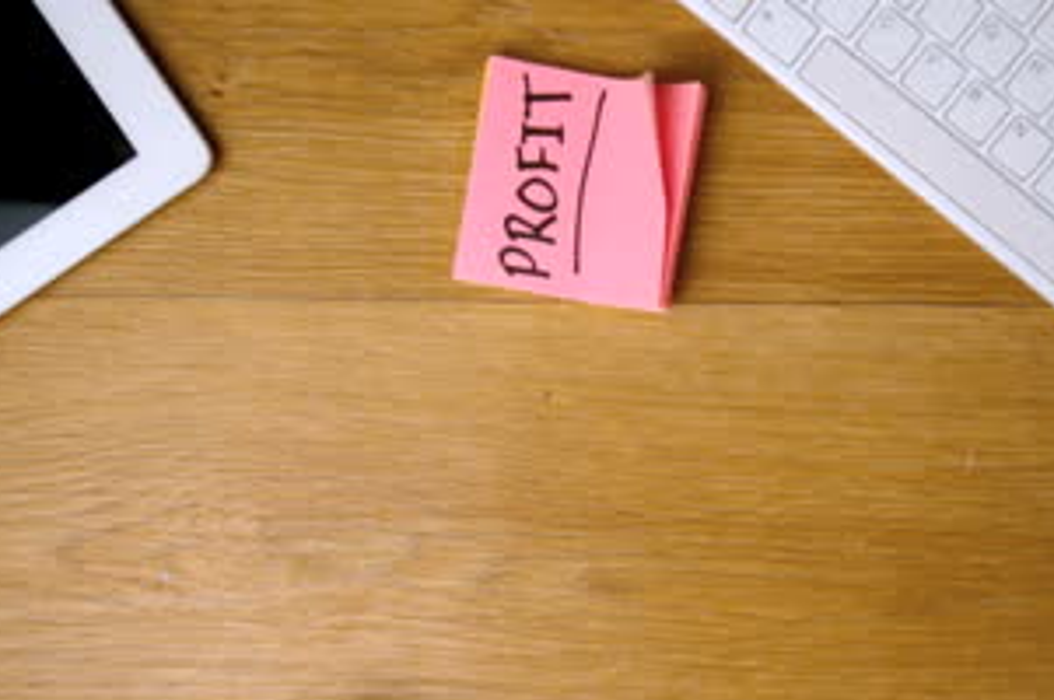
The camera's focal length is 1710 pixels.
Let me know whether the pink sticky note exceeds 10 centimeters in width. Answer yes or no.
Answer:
no
